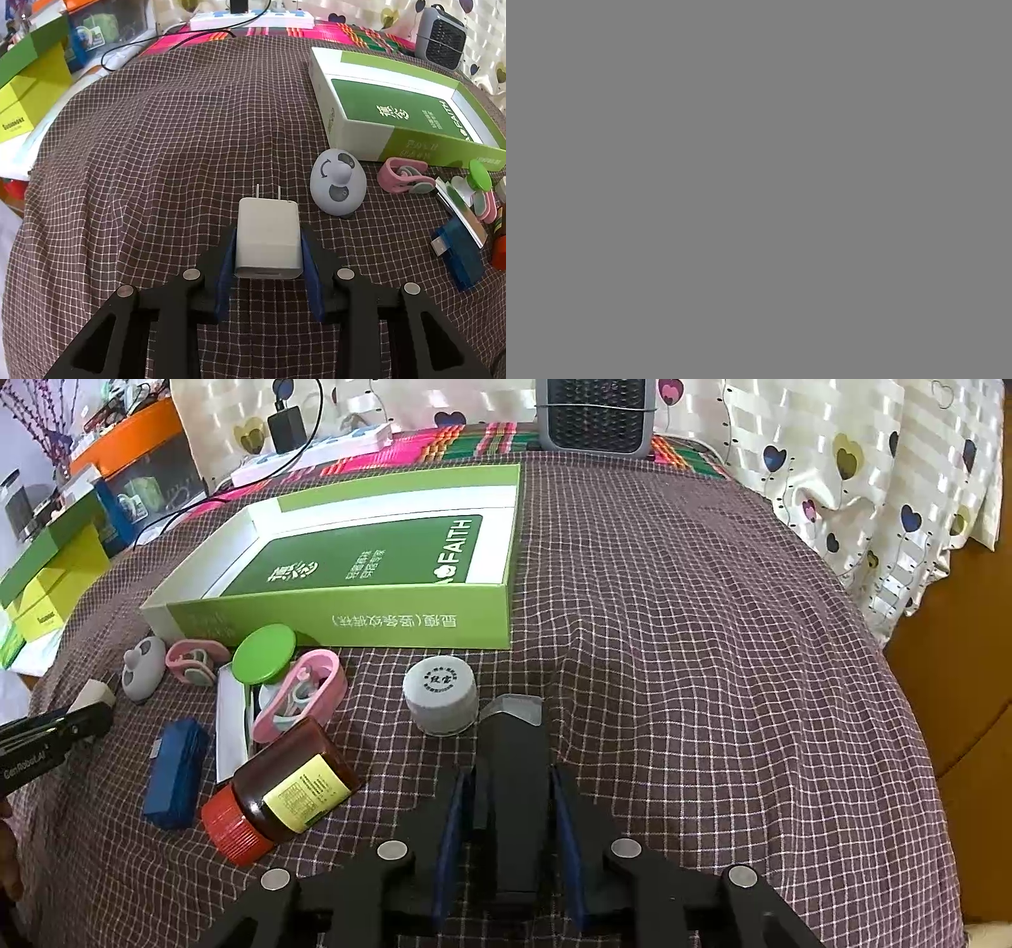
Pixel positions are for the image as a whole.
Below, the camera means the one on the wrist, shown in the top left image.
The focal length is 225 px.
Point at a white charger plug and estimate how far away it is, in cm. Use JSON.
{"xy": [266, 217], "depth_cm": 10.9}
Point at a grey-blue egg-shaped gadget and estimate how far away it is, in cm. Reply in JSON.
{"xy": [338, 187], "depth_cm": 12.8}
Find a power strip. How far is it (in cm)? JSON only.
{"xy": [284, 20], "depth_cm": 36.9}
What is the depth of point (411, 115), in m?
0.201
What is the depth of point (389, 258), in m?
0.115
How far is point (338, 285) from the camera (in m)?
0.069
